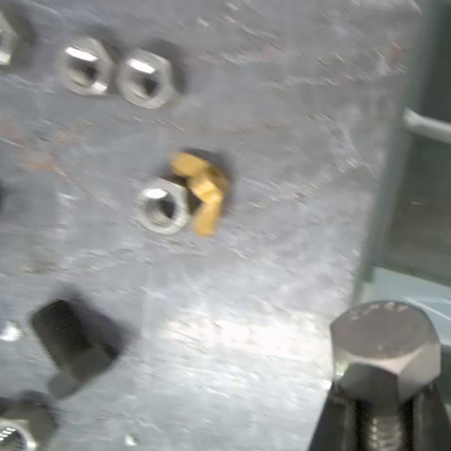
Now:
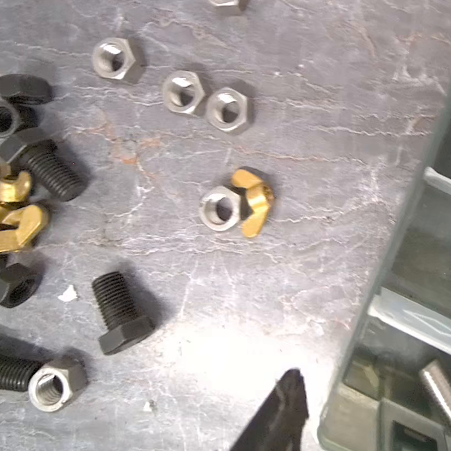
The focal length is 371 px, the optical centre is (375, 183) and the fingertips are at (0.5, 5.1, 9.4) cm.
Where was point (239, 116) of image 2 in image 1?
[162, 86]
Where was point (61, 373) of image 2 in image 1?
[19, 425]
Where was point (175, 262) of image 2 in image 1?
[127, 277]
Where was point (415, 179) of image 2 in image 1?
[399, 130]
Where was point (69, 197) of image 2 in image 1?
out of view
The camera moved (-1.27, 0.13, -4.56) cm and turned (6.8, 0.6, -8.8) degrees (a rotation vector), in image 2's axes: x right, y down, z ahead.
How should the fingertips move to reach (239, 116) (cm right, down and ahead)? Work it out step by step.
In image 1: (162, 86)
Lens distortion: small
With the camera's turn undone = (162, 86) rotated by (-6.8, -0.6, 8.8) degrees = (177, 101)
Shift in x = 177 − 239 = -62 px
Pixels from centre = 177 − 375 = -198 px
Depth = (focal length × move right − pixels from centre × move ahead) ÷ shift = (371 × (-1.27) − (-198) × (-4.56)) ÷ (-62) = (-471.17 − 902.88) ÷ (-62) = -1374.05 ÷ (-62) = 22.2 cm
Right of the camera ≈ -8.1 cm
Down from the camera ≈ -3.7 cm
From the fingertips = (right, down, depth) − fingertips = (-8.1, -3.7, 22.2) − (0.5, 5.1, 9.4) = (-8.6, -8.8, 12.8) cm
Between the fingers? no
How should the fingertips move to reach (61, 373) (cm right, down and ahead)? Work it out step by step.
In image 1: (19, 425)
Lens distortion: small
With the camera's turn undone = (19, 425) rotated by (-6.8, -0.6, 8.8) degrees = (-58, 431)
Shift in x = -58 − 61 = -119 px
Pixels from centre = -58 − 375 = -433 px
Depth = (focal length × move right − pixels from centre × move ahead) ÷ shift = (371 × (-1.27) − (-433) × (-4.56)) ÷ (-119) = (-471.17 − 1974.48) ÷ (-119) = -2445.65 ÷ (-119) = 20.6 cm
Right of the camera ≈ -17.6 cm
Down from the camera ≈ 9.8 cm
From the fingertips = (right, down, depth) − fingertips = (-17.6, 9.8, 20.6) − (0.5, 5.1, 9.4) = (-18.1, 4.7, 11.2) cm
Between the fingers? no
